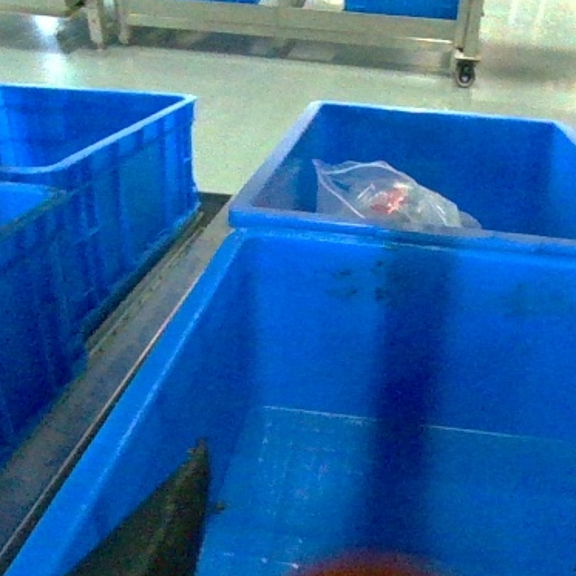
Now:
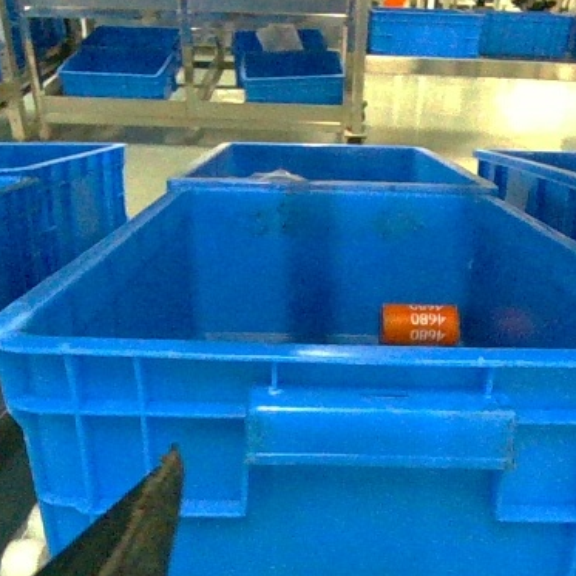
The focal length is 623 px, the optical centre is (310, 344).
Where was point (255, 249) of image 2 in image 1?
[338, 315]
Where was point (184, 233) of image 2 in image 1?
[245, 298]
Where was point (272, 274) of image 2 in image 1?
[358, 347]
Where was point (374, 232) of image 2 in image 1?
[504, 308]
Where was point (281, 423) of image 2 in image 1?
out of view
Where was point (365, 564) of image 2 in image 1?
out of view
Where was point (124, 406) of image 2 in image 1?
out of view
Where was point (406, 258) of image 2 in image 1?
[544, 346]
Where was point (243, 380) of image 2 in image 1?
out of view
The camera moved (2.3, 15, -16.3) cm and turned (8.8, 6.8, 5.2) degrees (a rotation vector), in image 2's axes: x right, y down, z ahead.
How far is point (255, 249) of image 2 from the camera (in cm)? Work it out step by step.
Match in image 1: (338, 315)
Lens distortion: small
Corrected for the turn = (338, 315) rotated by (-8.8, -6.8, -5.2) degrees = (265, 412)
Shift in y = 412 - 249 = 163 px
Pixels from centre = 412 - 344 = 68 px
Depth = (focal length * move down - pixels from centre * move ahead) / shift = (623 * 15 - 68 * (-16.3)) / 163 = (9345 - (-1108.4)) / 163 = 10453.4 / 163 = 64.1 cm
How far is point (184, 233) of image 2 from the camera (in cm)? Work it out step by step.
Match in image 1: (245, 298)
Lens distortion: small
Corrected for the turn = (245, 298) rotated by (-8.8, -6.8, -5.2) degrees = (169, 404)
Shift in y = 404 - 233 = 171 px
Pixels from centre = 404 - 344 = 60 px
Depth = (focal length * move down - pixels from centre * move ahead) / shift = (623 * 15 - 60 * (-16.3)) / 171 = (9345 - (-978)) / 171 = 10323 / 171 = 60.4 cm
